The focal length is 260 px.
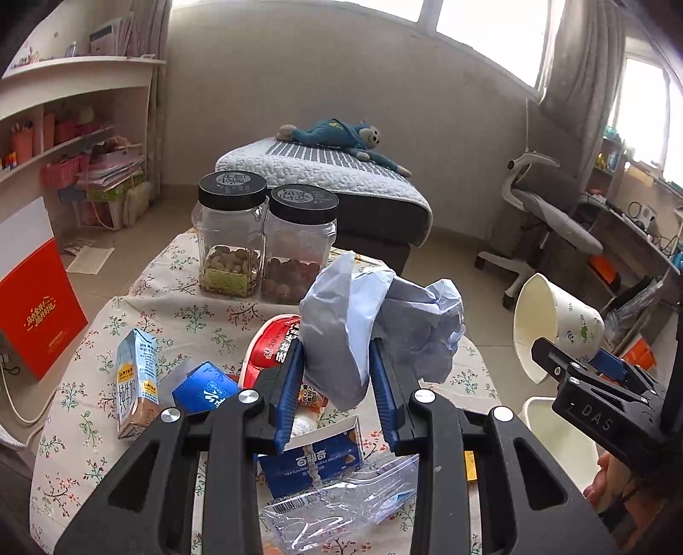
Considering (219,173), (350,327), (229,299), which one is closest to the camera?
(350,327)

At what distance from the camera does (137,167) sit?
820 mm

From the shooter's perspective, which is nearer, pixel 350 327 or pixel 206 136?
pixel 350 327

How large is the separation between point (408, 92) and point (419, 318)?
47.30 inches

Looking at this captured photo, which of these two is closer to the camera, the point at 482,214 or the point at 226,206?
the point at 226,206

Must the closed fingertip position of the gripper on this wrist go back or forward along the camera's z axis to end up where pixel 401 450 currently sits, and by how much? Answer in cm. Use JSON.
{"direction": "back", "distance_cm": 6.7}

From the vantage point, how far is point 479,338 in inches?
32.15

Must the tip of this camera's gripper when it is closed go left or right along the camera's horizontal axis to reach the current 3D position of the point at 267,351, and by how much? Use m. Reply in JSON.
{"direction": "left", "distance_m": 0.066}

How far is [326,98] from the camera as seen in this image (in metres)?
0.930

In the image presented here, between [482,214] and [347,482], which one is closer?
[347,482]

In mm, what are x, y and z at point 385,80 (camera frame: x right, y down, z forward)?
(213, -878, 878)

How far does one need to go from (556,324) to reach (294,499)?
25.4 centimetres

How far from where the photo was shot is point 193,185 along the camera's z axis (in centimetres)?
110.6

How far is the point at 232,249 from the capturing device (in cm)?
32.3

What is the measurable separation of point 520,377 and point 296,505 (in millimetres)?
864

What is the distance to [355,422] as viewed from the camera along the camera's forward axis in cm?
21.6

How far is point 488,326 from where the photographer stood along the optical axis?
87.9 centimetres

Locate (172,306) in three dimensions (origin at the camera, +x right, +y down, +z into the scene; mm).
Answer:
(-227, 33, 314)

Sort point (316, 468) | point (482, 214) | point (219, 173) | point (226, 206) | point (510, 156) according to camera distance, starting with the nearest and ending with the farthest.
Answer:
1. point (316, 468)
2. point (226, 206)
3. point (219, 173)
4. point (510, 156)
5. point (482, 214)

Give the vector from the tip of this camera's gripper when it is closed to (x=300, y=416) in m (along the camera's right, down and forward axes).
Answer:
(-0.033, 0.091, 0.093)

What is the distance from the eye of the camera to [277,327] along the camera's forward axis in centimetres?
27.5

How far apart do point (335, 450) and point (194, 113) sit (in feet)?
4.353

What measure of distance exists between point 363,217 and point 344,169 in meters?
0.131

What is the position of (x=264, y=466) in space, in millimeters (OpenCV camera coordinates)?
(-57, 147, 167)

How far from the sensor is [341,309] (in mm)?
103

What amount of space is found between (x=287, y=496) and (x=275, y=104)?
4.063ft

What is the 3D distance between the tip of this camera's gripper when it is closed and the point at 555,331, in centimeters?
15.6
